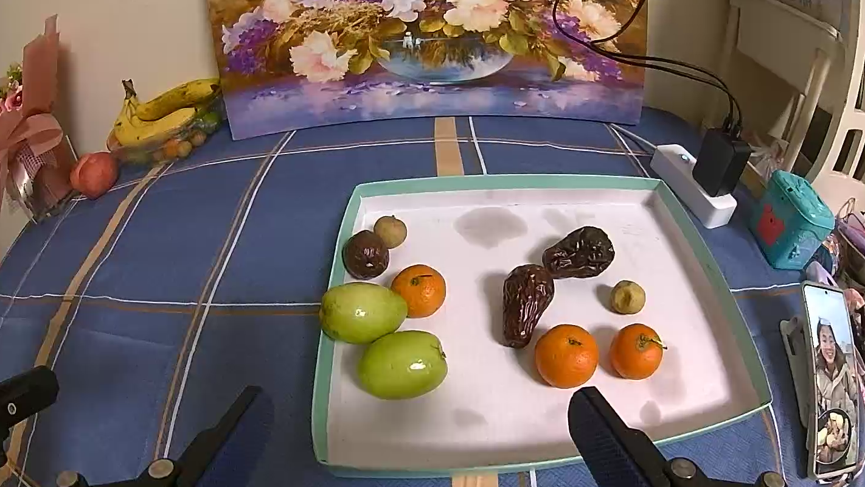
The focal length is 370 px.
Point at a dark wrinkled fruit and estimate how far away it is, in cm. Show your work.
Pixel: (530, 288)
Endpoints: (528, 343), (529, 265)
Size in pixels = sqrt((529 - 528)^2 + (343 - 265)^2) = 78 px
Actual size: about 5.0 cm
Distance = focal length * actual size / size in pixels = 370 * 5.0 / 78 = 23.7 cm
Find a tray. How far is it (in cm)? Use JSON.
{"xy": [493, 415], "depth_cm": 20.8}
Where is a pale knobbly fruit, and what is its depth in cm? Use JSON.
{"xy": [628, 297], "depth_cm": 22.9}
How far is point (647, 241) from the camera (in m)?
0.29
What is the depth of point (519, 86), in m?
0.42
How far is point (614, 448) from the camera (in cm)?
7.6
